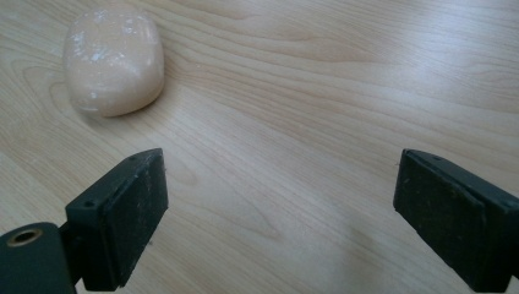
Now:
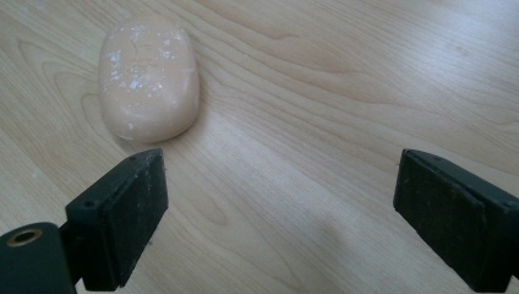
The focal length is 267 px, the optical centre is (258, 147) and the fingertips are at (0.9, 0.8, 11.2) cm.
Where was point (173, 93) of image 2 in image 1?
[135, 61]
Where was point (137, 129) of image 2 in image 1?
[100, 98]
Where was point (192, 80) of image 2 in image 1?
[155, 51]
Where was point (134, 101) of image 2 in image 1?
[95, 70]
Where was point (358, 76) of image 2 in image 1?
[321, 41]
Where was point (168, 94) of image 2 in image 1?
[130, 62]
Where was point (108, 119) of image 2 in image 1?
[72, 94]
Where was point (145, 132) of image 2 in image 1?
[108, 101]
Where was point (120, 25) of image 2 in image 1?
[84, 12]
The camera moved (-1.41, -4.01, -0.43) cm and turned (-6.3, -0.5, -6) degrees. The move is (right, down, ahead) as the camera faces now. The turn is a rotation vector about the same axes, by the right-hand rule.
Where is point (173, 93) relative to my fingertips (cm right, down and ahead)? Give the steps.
Match in image 1: (135, 61)
Lens distortion: small
With the camera's turn undone = (135, 61) rotated by (6.3, 0.5, 6) degrees = (144, 15)
Parallax in y = 15 - 93 = -78 px
Pixels from centre = 15 - 147 = -132 px
Depth = (focal length * move down - pixels from centre * move ahead) / parallax = (267 * (-4.01) - (-132) * (-0.43)) / (-78) = (-1070.67 - 56.76) / (-78) = -1127.43 / (-78) = 14.5 cm
Right of the camera = (x - centre x) * depth / focal length = (173 - 258) * 14.5 / 267 = -4.6 cm
Down from the camera = (y - centre y) * depth / focal length = (93 - 147) * 14.5 / 267 = -2.9 cm
Offset = (right, down, depth) - fingertips = (-4.6, -2.9, 14.5) - (0.9, 0.8, 11.2) = (-5.5, -3.7, 3.3) cm
Between the fingers? no
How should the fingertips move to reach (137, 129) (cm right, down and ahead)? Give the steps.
Match in image 1: (100, 98)
Lens distortion: small
With the camera's turn undone = (100, 98) rotated by (6.3, 0.5, 6) degrees = (106, 51)
Parallax in y = 51 - 129 = -78 px
Pixels from centre = 51 - 147 = -96 px
Depth = (focal length * move down - pixels from centre * move ahead) / parallax = (267 * (-4.01) - (-96) * (-0.43)) / (-78) = (-1070.67 - 41.28) / (-78) = -1111.95 / (-78) = 14.3 cm
Right of the camera = (x - centre x) * depth / focal length = (137 - 258) * 14.3 / 267 = -6.5 cm
Down from the camera = (y - centre y) * depth / focal length = (129 - 147) * 14.3 / 267 = -1.0 cm
Offset = (right, down, depth) - fingertips = (-6.5, -1.0, 14.3) - (0.9, 0.8, 11.2) = (-7.4, -1.8, 3.1) cm
Between the fingers? no
